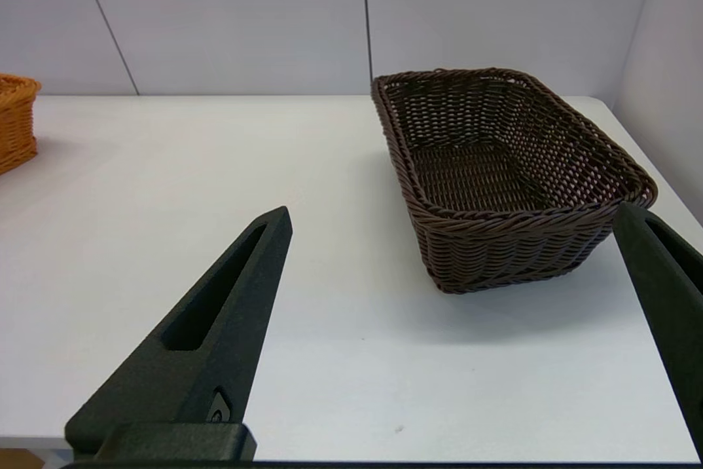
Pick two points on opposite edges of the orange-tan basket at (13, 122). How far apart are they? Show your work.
True size ≈ 11.6 cm
Edge pixels: (17, 76), (17, 166)
Size in the image = 166 − 76 = 90 px
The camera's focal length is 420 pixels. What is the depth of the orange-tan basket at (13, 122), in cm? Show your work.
Distance from the camera = focal length × true size / size in the image = 420 × 11.6 / 90 = 54.1 cm
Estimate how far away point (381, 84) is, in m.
0.462
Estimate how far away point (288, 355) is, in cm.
30.2
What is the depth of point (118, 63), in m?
0.663
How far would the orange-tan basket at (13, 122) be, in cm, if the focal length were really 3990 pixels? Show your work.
Distance from the camera = focal length × true size / size in the image = 3990 × 11.6 / 90 = 514.3 cm
